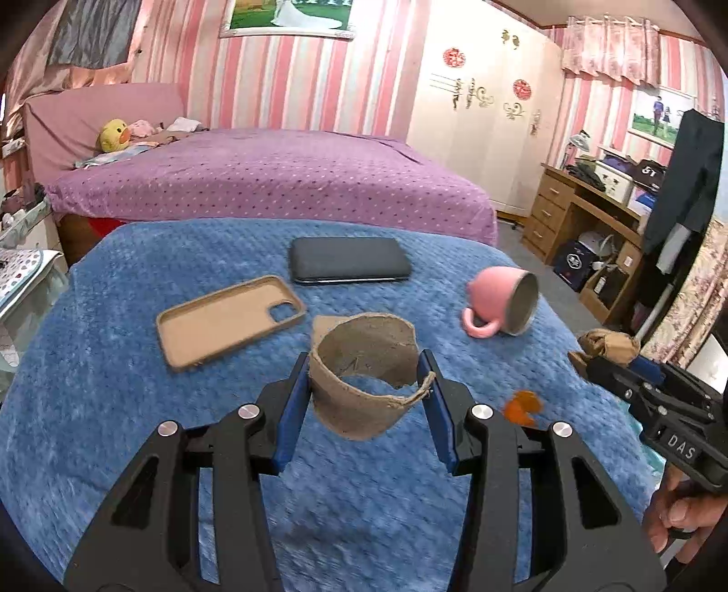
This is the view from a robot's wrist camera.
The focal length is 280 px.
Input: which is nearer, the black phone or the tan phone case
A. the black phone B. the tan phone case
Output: B.
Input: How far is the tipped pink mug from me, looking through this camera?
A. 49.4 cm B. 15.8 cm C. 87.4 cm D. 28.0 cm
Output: D.
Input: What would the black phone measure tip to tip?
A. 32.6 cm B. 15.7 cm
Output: B.
